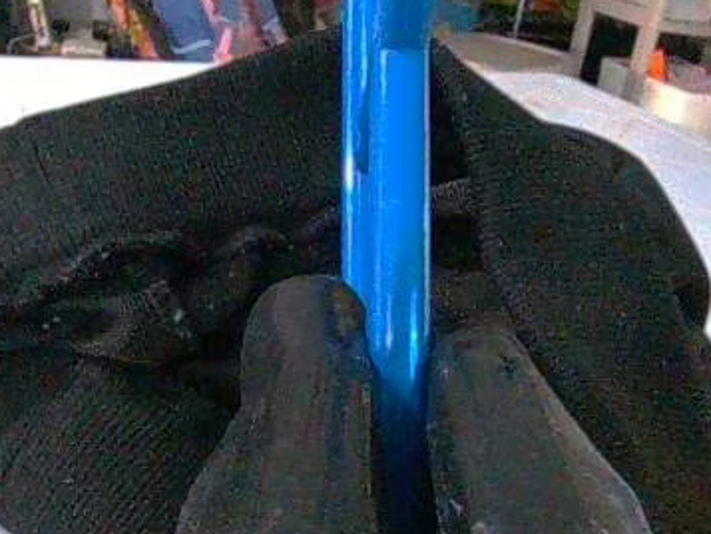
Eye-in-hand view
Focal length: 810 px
Depth-wise, which is further back, point (x=672, y=230) or point (x=269, y=307)?
point (x=672, y=230)

In this picture, how far from the camera is point (x=435, y=367) (m)? A rough figure will do. Number only.
0.08

Distance of point (x=263, y=329) from the lens (m)? A rough figure will do. Number only.
0.09

